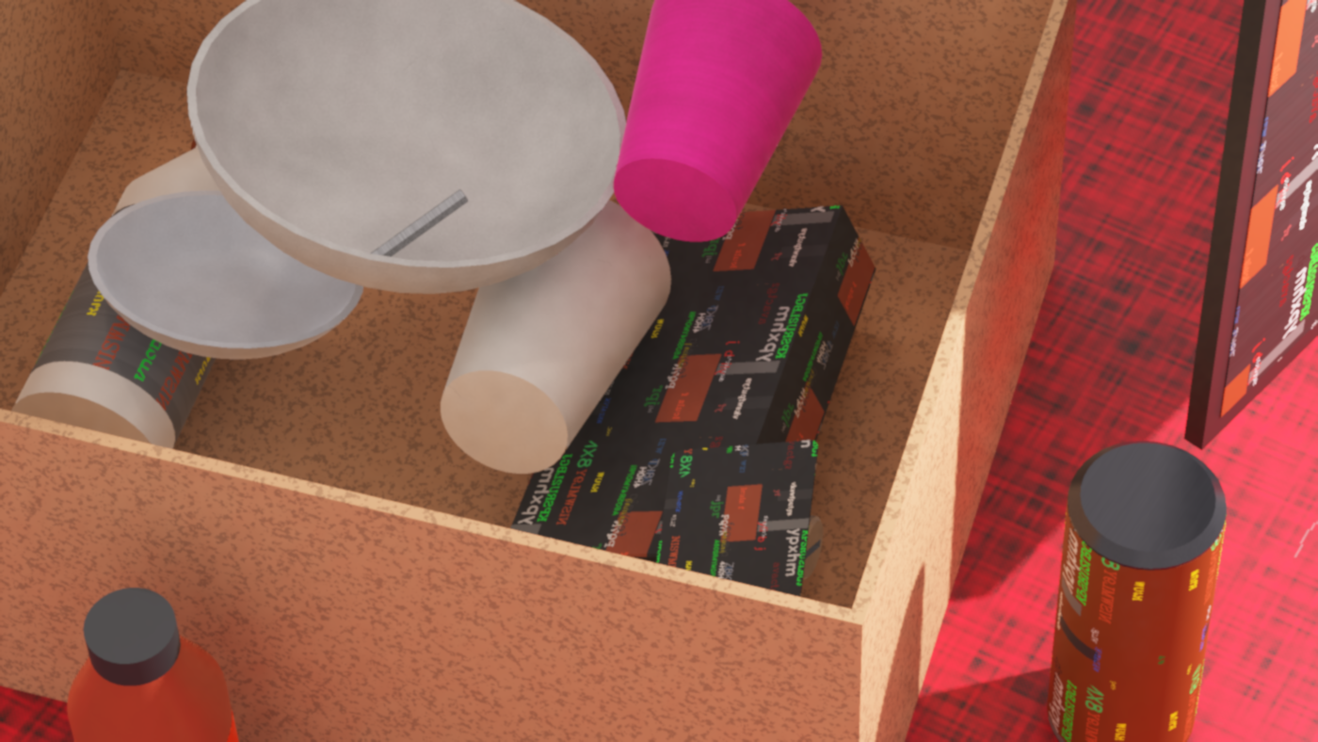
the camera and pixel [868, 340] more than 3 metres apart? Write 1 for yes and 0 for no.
0

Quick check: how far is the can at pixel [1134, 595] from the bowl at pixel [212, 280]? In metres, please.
0.38 metres

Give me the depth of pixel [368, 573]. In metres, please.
1.26 metres

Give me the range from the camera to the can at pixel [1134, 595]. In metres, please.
1.27 metres

